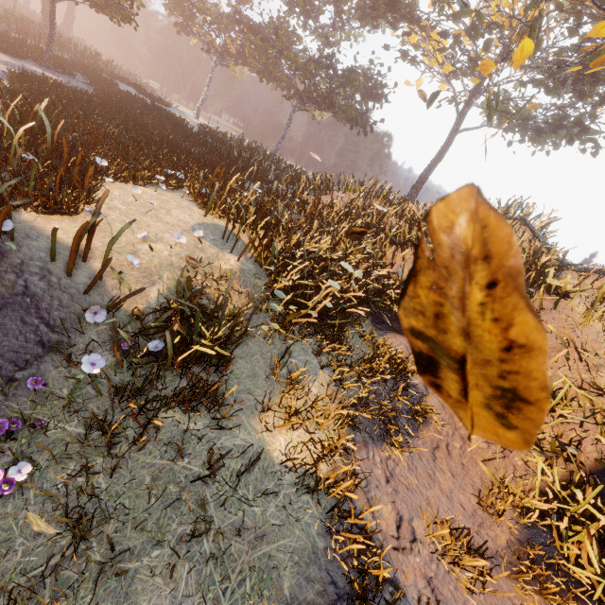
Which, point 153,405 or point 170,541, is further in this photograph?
point 153,405

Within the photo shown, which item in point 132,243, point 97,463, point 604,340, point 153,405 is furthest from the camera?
point 604,340

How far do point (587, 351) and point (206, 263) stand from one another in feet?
30.7

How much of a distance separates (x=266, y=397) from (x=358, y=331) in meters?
3.70

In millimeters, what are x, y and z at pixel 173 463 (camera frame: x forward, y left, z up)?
(3514, 1499, -1872)

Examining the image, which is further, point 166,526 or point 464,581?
point 464,581

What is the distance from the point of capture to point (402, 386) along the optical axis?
6.46m

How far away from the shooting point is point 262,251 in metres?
7.55

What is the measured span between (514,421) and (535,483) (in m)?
8.00

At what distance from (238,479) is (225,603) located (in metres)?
1.01

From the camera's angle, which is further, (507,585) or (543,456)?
(543,456)

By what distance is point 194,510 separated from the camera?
128 inches

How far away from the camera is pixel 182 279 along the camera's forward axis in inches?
229

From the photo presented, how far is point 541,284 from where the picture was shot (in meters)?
9.68

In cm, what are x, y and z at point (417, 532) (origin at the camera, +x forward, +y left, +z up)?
(470, -178, -357)

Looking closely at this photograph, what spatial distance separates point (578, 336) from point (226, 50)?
41.1 metres

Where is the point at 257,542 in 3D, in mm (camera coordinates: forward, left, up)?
(3242, 481, -2568)

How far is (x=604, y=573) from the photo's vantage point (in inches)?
185

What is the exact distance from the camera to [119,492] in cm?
318

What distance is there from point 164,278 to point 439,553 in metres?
6.26

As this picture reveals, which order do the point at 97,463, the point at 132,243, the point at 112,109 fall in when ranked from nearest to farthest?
1. the point at 97,463
2. the point at 132,243
3. the point at 112,109

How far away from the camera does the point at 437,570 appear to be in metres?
4.34

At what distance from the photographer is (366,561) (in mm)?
3359
